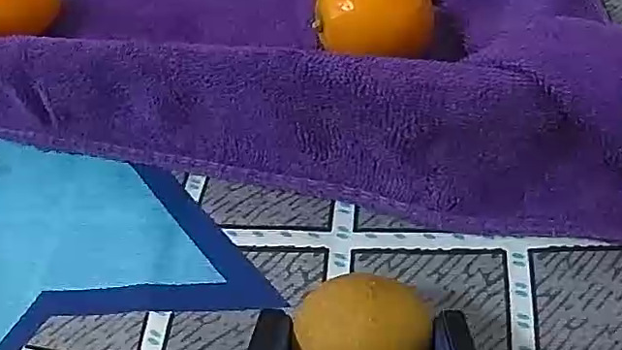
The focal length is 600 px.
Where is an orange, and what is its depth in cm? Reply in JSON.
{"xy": [368, 8], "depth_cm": 15.9}
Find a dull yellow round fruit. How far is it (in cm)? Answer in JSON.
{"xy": [362, 328], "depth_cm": 10.8}
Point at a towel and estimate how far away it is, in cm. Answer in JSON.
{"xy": [545, 117], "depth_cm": 12.4}
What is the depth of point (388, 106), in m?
0.131
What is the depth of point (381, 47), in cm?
16.0
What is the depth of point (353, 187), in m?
0.148
